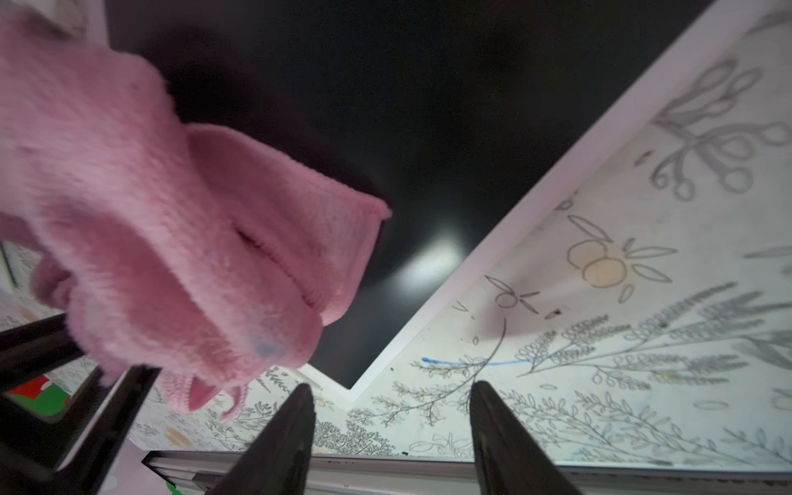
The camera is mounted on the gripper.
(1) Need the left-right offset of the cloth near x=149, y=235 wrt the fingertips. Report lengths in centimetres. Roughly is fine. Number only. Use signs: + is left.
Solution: 6
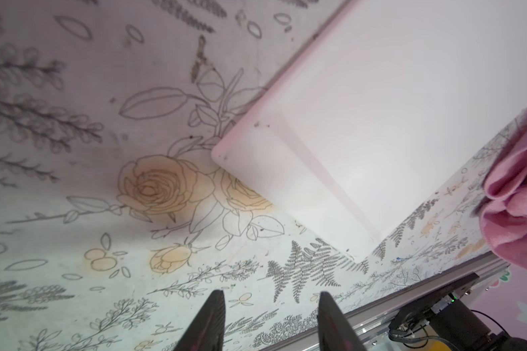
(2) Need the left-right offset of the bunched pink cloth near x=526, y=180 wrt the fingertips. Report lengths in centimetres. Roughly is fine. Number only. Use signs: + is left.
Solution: -24
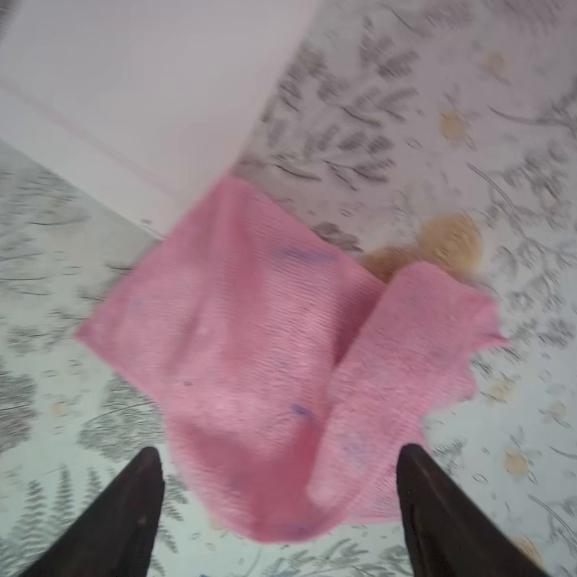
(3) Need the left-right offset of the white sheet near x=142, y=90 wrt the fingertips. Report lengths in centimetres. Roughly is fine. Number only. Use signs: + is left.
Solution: 9
